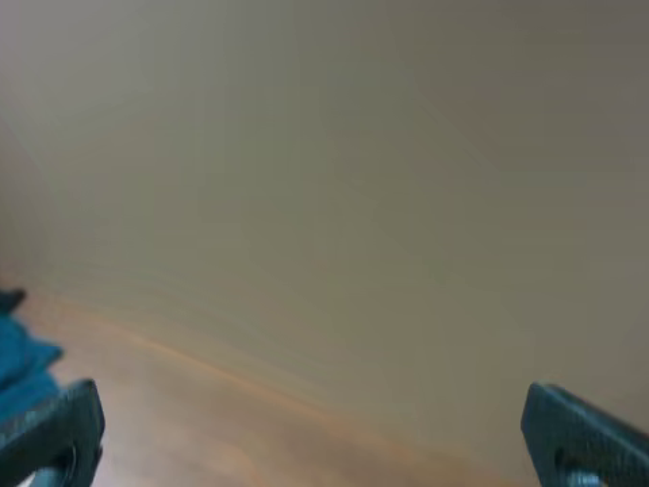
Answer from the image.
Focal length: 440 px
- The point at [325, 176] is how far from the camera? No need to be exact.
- 579 millimetres
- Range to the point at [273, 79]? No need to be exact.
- 561 millimetres
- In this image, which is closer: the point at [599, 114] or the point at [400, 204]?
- the point at [599, 114]
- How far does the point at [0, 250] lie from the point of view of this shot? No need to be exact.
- 889 millimetres
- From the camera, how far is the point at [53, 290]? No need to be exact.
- 870 millimetres
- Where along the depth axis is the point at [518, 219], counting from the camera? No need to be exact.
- 510 millimetres
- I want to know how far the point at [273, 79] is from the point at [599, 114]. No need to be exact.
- 375 millimetres
